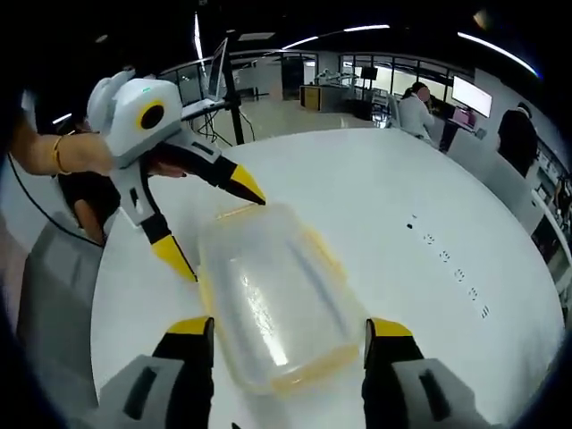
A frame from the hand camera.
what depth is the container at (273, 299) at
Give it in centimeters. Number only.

19.3

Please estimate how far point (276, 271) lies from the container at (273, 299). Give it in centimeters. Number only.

3.6

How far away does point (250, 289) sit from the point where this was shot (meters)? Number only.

0.203

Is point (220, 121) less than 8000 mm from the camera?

Yep.

